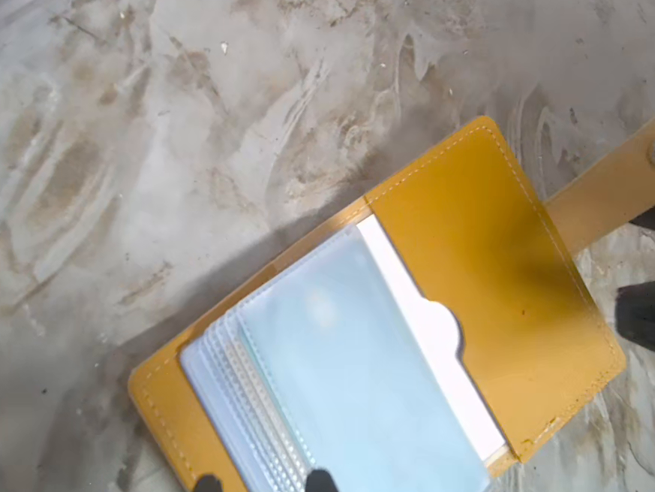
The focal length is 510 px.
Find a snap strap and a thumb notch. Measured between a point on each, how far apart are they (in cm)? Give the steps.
Snap strap: pixel (635, 173), depth: about 16.9 cm
Thumb notch: pixel (449, 324), depth: about 17.7 cm
Gap in the image plane: about 7.7 cm
Depth gap = 17.7 - 16.9 = 0.8 cm
Total distance = sqrt(gap in the image plane^2 + depth gap^2) = sqrt(7.7^2 + 0.8^2) = 7.7 cm
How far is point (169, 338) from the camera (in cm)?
14.6
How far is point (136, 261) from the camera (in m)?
0.15
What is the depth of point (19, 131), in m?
0.14
